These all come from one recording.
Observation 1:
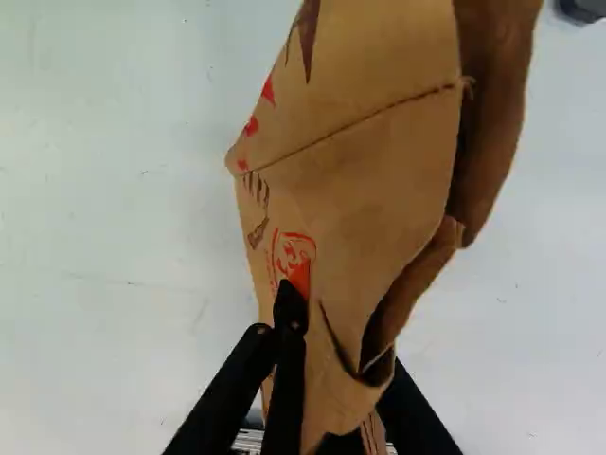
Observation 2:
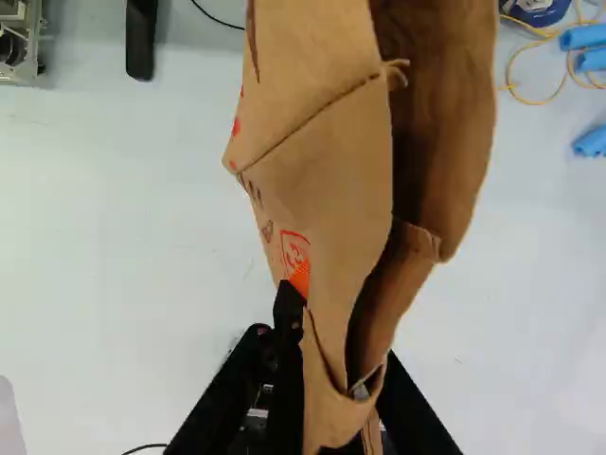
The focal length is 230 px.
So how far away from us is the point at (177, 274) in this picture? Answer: Roughly 79.0 cm.
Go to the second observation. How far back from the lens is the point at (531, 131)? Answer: Roughly 69.7 cm.
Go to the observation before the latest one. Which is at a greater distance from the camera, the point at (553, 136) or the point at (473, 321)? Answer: The point at (473, 321).
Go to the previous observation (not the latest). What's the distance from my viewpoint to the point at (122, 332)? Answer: Roughly 45.2 cm.
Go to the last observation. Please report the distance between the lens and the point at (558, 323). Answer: Roughly 81.7 cm.
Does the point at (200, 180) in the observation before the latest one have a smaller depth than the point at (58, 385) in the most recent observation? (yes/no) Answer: Yes.
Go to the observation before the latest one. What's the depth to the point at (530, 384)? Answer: Roughly 47.9 cm.
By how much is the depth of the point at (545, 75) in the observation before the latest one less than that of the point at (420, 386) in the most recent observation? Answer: 54.3 cm.
